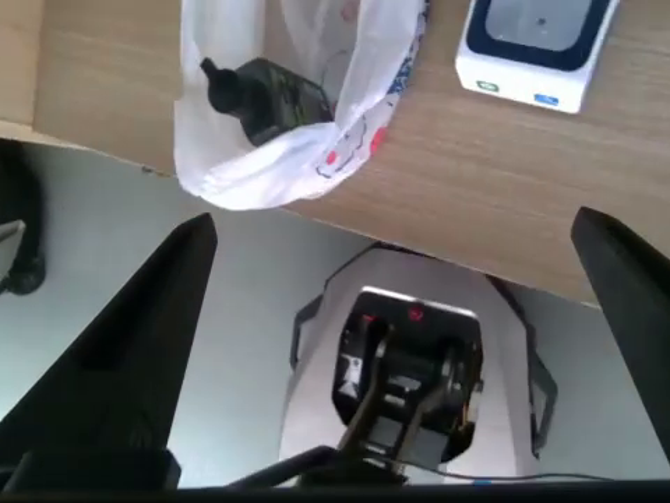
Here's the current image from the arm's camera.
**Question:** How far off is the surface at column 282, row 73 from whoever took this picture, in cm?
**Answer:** Close to 37.3cm.

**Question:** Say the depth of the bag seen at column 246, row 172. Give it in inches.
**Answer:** Close to 14.0in.

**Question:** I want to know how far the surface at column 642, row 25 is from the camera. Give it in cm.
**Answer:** Estimated at 32.0cm.

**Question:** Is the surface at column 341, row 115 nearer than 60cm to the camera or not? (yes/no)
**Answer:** Yes.

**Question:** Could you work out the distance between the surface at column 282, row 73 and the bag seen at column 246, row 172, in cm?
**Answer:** Roughly 9.0cm.

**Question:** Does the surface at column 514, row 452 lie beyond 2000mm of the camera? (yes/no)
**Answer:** No.

